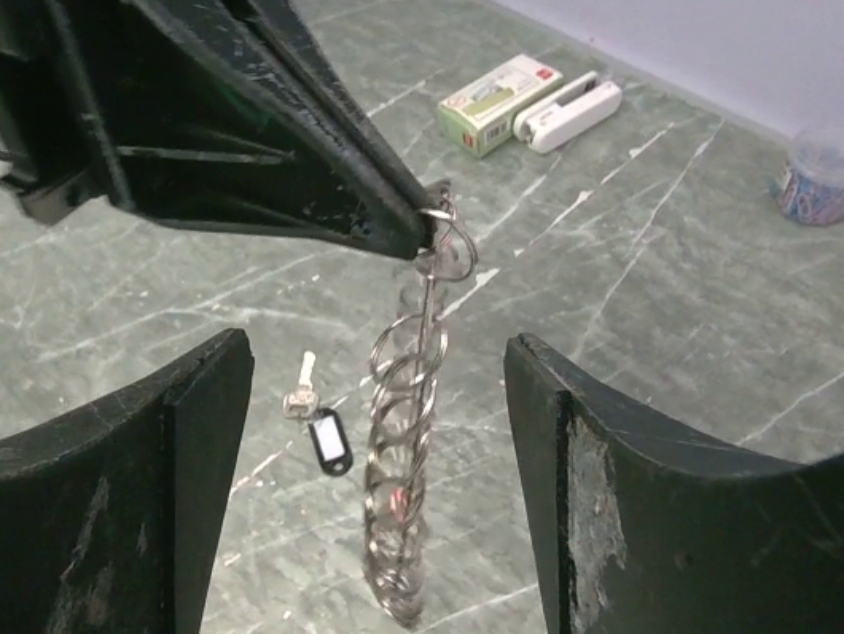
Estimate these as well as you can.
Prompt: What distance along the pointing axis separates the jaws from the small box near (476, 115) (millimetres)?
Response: I'd say 376mm.

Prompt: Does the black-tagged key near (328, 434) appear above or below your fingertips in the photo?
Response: The black-tagged key near (328, 434) appears below the fingertips in the photo.

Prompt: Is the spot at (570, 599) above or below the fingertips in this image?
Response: In the image, the spot at (570, 599) is below the fingertips.

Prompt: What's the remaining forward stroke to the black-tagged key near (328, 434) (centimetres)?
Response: Approx. 10cm.

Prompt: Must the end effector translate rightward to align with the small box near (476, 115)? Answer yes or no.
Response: yes

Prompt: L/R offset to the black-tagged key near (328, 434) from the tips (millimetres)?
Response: For the black-tagged key near (328, 434): 47mm to the left.

